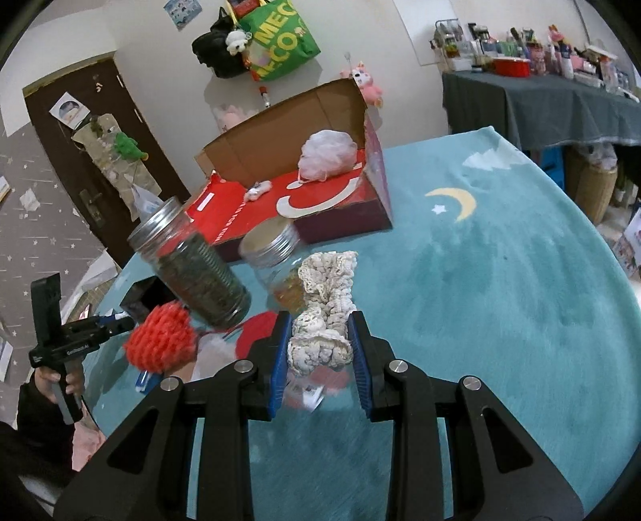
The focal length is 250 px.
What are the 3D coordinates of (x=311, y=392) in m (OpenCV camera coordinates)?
(-0.004, 0.078, 0.127)

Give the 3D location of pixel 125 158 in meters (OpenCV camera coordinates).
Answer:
(-1.231, -0.619, 1.132)

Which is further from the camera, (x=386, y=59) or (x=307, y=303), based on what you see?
(x=386, y=59)

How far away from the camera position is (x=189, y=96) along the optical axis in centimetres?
116.4

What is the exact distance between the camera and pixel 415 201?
0.830 feet

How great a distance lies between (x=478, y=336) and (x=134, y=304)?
1.050 feet

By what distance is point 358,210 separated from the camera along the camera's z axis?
219 mm

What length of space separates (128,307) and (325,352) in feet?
0.852

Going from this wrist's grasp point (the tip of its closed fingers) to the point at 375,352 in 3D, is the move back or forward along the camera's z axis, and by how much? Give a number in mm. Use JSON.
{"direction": "back", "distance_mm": 43}

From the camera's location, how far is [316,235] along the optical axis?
10.02 inches

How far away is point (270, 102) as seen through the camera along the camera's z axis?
3.805ft

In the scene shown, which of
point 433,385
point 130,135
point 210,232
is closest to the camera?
point 433,385

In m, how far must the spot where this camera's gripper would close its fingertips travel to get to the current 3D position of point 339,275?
0.028

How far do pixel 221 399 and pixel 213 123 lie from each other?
1.637 m

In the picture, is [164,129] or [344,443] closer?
[344,443]

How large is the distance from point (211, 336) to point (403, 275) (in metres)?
0.176

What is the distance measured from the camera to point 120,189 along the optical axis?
1.112 metres

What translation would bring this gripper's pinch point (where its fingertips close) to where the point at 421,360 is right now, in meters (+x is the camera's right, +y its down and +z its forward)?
(0.062, 0.028, 0.003)

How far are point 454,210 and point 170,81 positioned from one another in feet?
5.783

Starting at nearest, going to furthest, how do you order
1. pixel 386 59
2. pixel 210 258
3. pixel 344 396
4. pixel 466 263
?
pixel 344 396, pixel 466 263, pixel 210 258, pixel 386 59

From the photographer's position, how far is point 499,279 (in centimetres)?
14.3

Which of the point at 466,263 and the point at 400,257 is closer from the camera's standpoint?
the point at 466,263

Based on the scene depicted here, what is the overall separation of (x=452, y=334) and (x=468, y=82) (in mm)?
931

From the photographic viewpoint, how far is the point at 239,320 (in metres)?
0.228

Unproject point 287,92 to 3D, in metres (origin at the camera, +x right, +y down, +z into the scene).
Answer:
(-0.165, -0.874, 1.108)

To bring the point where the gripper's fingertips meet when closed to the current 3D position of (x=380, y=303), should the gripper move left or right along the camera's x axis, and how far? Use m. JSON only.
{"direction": "right", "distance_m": 0.045}

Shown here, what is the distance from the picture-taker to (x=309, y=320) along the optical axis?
0.378 feet
